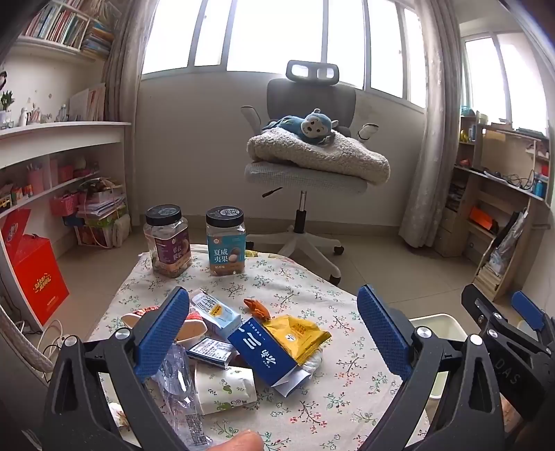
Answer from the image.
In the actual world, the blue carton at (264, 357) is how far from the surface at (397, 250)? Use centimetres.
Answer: 139.3
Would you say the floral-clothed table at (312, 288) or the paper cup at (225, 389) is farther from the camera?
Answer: floral-clothed table
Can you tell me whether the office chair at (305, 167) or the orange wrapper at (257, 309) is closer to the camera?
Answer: orange wrapper
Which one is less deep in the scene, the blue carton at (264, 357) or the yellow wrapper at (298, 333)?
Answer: blue carton
